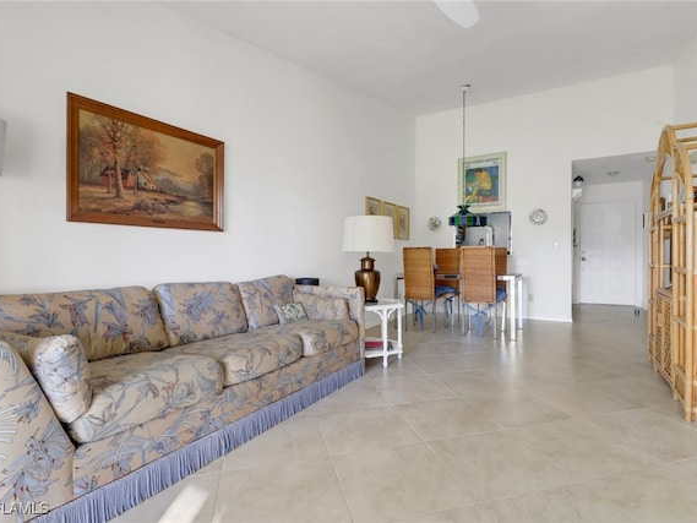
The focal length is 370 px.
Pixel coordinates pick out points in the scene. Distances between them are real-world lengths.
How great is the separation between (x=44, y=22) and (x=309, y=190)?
7.81 feet

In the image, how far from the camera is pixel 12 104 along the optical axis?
2061 mm

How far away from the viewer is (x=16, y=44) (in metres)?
2.08

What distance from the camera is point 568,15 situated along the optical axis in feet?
11.0

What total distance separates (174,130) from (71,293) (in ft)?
4.57

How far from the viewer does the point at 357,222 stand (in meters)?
3.40

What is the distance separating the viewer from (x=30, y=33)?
2136 millimetres

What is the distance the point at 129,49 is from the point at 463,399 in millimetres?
3318

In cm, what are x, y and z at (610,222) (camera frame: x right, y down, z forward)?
(487, -73, 677)

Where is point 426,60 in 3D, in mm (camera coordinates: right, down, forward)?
(891, -2275, 4176)

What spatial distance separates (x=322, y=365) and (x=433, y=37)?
3.32 metres

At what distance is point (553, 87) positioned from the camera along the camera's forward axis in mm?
5074

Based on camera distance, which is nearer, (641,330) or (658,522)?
(658,522)

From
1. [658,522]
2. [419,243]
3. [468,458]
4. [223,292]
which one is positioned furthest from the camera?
[419,243]

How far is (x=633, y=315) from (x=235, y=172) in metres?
6.15

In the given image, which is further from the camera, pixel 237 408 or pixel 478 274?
pixel 478 274

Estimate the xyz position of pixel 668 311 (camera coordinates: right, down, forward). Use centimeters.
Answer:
(233, 36, 264)

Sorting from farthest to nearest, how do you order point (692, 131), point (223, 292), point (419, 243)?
1. point (419, 243)
2. point (692, 131)
3. point (223, 292)

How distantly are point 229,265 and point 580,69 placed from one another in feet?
15.5

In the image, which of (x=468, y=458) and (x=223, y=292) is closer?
(x=468, y=458)

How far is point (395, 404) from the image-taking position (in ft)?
8.01

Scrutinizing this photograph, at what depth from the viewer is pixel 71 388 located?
132cm

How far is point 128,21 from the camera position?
259 centimetres
